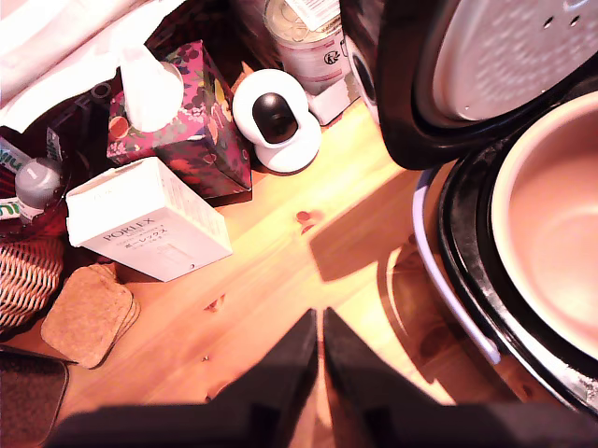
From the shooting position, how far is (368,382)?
0.086m

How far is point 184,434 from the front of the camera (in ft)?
0.176

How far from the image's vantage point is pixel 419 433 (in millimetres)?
52

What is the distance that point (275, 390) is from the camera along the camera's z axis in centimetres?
8.4

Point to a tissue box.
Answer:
[182,116]

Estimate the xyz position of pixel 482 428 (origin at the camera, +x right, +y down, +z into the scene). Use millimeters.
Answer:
(22, 26, 53)

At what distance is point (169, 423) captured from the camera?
0.183 ft

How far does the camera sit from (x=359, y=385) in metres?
0.085

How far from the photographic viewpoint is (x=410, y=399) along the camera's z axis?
79mm

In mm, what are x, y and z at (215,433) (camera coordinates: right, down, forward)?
(-11, 27, 54)

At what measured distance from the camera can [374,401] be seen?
0.078 m
